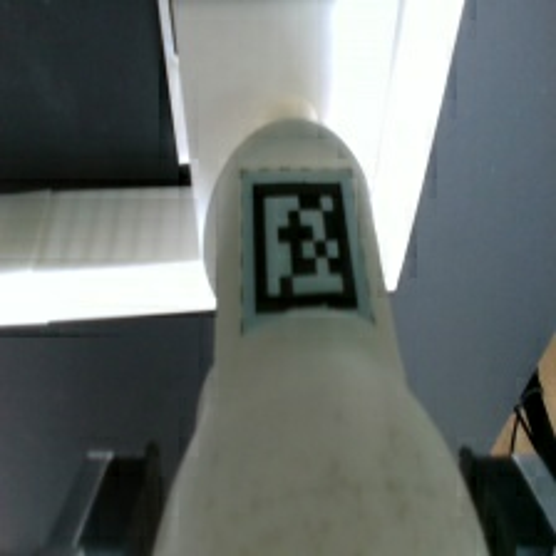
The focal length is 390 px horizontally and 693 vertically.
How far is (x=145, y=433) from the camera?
0.971 feet

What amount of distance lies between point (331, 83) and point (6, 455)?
0.302 m

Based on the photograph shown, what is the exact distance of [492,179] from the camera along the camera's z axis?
0.218m

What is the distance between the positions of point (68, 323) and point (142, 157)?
92mm

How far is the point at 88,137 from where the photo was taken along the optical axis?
184 mm

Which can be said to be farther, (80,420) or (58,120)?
(80,420)

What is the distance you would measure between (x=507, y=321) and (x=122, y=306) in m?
0.250

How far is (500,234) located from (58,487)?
34.2 cm

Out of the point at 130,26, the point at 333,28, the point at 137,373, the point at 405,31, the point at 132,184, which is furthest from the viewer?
the point at 137,373

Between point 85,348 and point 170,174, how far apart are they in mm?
102

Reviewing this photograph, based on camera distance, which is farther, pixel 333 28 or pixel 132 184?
pixel 132 184

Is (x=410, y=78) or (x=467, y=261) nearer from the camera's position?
(x=410, y=78)

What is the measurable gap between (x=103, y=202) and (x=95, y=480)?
0.126 m

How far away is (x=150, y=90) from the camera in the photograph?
0.579 feet

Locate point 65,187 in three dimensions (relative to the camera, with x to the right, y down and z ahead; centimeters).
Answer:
(-10.7, -2.4, 19.5)

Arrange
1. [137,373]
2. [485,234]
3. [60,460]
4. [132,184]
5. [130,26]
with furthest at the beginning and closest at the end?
[60,460], [137,373], [485,234], [132,184], [130,26]

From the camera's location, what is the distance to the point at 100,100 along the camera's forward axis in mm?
176

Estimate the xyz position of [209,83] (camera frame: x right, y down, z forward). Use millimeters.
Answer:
(-21, -30, 112)

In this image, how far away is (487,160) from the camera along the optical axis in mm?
212

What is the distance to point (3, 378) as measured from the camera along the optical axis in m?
0.254

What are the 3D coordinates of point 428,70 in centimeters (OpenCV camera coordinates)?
(5.5, -4.3, 14.9)

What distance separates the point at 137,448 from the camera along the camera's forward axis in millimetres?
303

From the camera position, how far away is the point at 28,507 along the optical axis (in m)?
0.329
